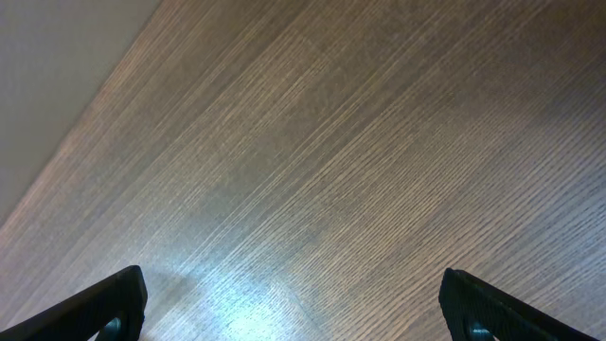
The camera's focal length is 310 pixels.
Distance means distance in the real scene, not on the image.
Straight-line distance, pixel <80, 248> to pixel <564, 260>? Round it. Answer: 45 cm
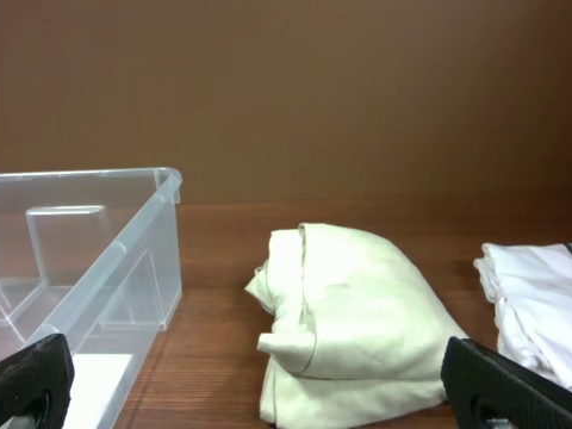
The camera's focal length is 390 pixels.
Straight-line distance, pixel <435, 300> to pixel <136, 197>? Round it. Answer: 31 cm
